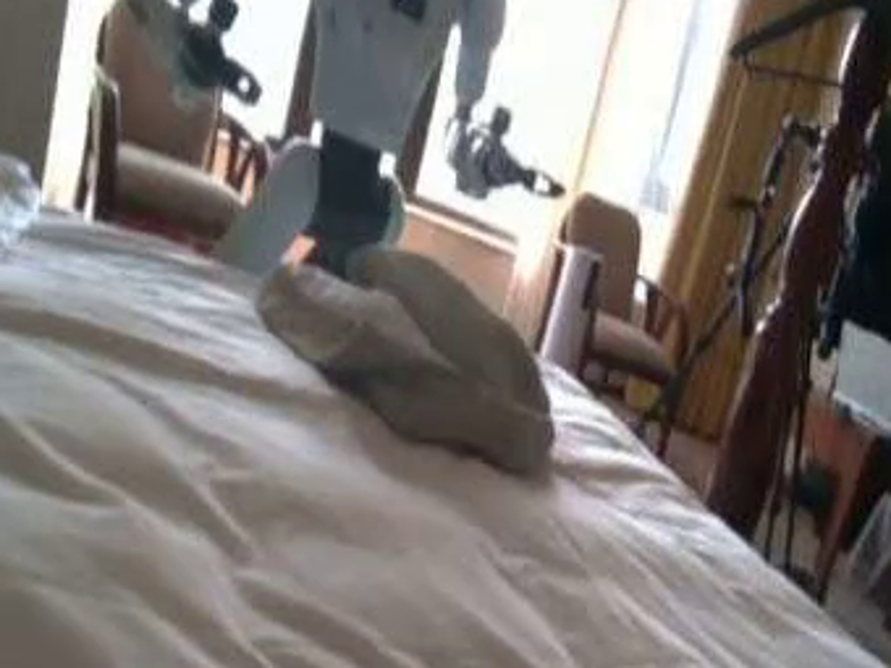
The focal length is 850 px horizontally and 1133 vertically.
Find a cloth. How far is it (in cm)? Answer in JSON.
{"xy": [404, 341], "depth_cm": 116.8}
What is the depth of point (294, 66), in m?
4.222
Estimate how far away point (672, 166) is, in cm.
495.7
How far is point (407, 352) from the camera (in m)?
1.140
